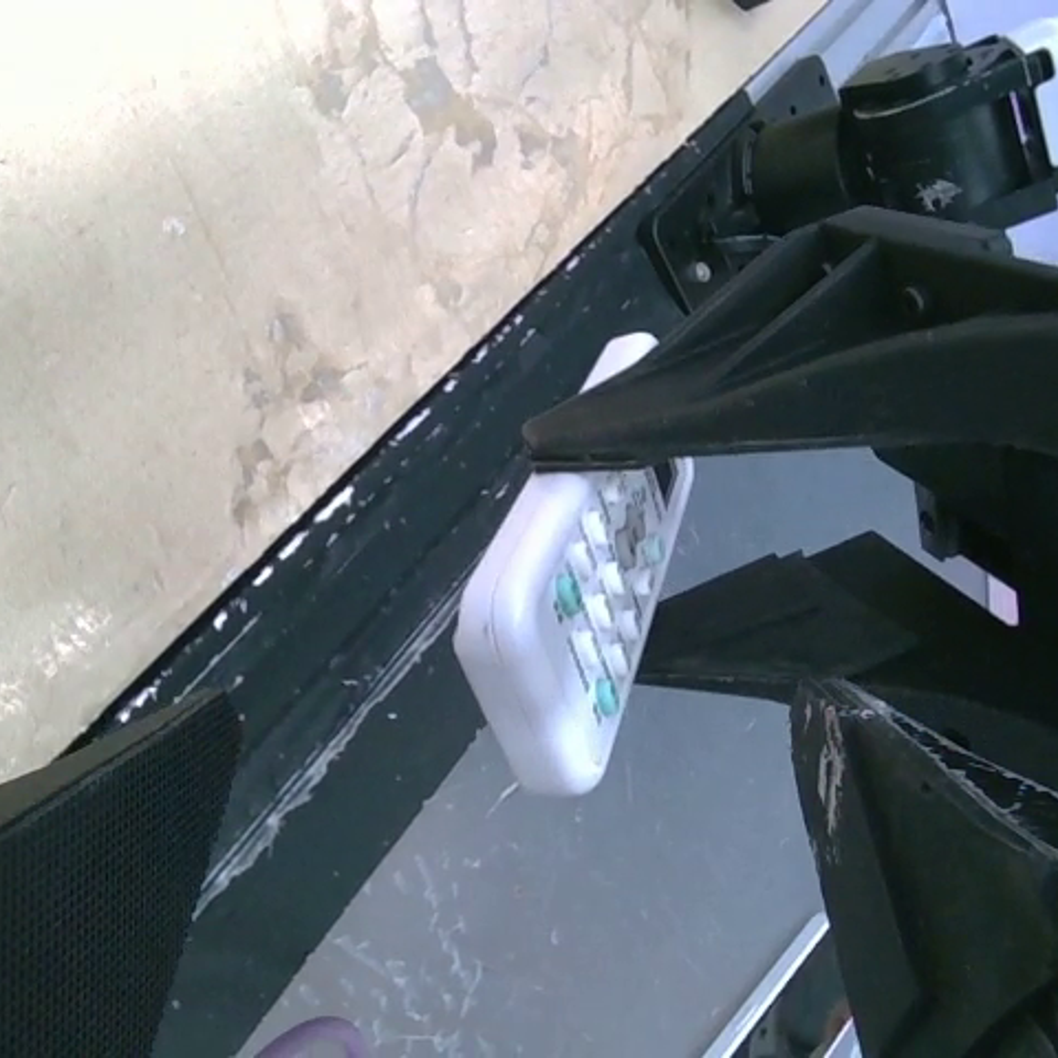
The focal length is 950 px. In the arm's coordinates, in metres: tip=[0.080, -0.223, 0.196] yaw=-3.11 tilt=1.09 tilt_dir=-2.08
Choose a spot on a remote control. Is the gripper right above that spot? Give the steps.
Remote control: at (565, 583)
Spot straight below the gripper: (104, 625)
Offset right in the image ≈ 0.021 m
Offset up in the image ≈ 0.016 m
Image right, in the arm's axes = (cos(yaw), sin(yaw)) = (cos(-3.11), sin(-3.11)) = (-1.000, -0.032)
Image up, in the arm's axes = (-sin(yaw), cos(yaw)) = (0.032, -1.000)
Move = offset right · image right + offset up · image up = 0.021 · (-1.000, -0.032) + 0.016 · (0.032, -1.000) = (-0.020, -0.017) m
Target = tip + move = (0.080, -0.223) + (-0.020, -0.017) = (0.060, -0.240) m
Distance to move = √((-0.020)² + (-0.017)²) = 0.026 m
Lined up (within 0.02 m)? 0.026 ≥ 0.02, so no
